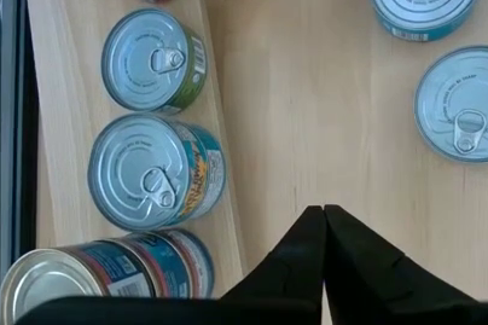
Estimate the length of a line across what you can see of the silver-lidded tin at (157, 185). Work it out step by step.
Physical size ≈ 7.9 cm
Edges: (157, 117), (157, 228)
Apparent size = 228 - 117 = 111 px
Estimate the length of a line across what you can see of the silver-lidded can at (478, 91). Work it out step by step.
Physical size ≈ 8.5 cm
Edges: (478, 46), (478, 162)
Apparent size = 162 - 46 = 116 px
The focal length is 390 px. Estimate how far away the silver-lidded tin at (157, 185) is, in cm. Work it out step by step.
Depth = focal length × physical size / apparent size = 390 × 7.9 / 111 = 27.8 cm
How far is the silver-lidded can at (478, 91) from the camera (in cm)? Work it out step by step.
Depth = focal length × physical size / apparent size = 390 × 8.5 / 116 = 28.6 cm
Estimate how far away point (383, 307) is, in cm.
5.8
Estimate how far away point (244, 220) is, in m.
0.371
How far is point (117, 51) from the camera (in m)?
0.329
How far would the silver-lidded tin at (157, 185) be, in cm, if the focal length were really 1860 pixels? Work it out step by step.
Depth = focal length × physical size / apparent size = 1860 × 7.9 / 111 = 132.4 cm
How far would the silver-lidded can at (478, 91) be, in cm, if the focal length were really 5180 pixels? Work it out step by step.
Depth = focal length × physical size / apparent size = 5180 × 8.5 / 116 = 379.6 cm
